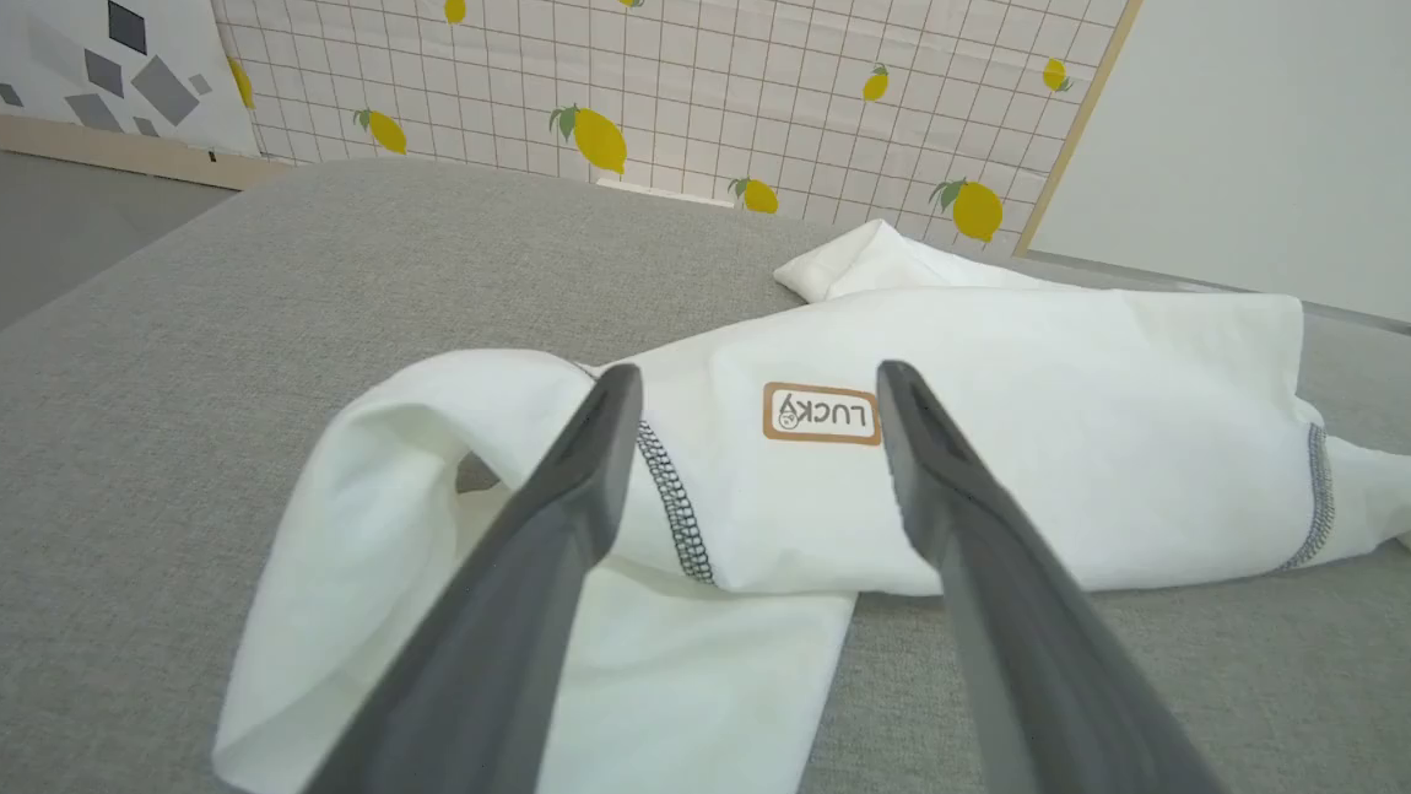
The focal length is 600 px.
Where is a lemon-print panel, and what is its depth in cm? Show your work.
Location: (688, 43)
Opposite edges: (254, 87), (1091, 87)
Size in pixels = 1091 - 254 = 837 px
Real size: about 125.0 cm
Distance from the camera = focal length * real size / size in pixels = 600 * 125.0 / 837 = 89.6 cm
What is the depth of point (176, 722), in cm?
14.5
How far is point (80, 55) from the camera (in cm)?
90.6
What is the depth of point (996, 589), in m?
0.07
